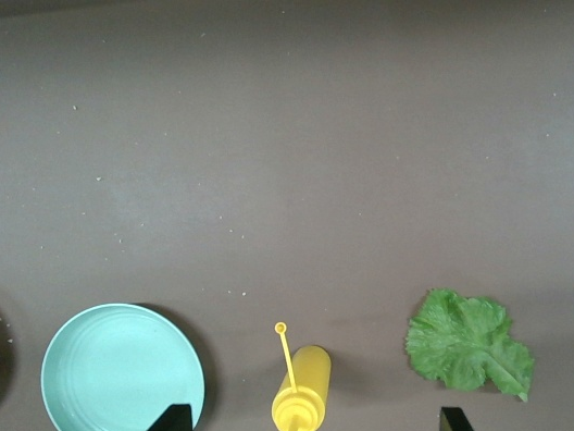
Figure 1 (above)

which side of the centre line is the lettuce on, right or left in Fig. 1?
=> right
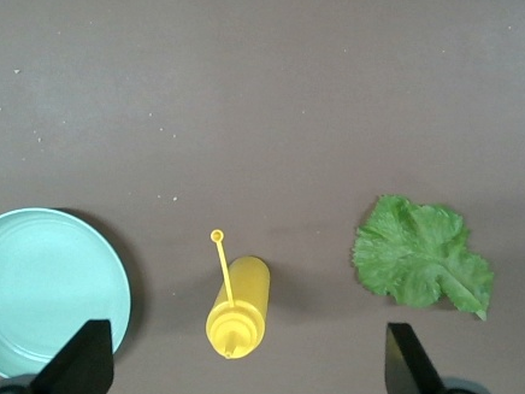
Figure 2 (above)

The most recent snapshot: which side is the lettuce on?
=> right
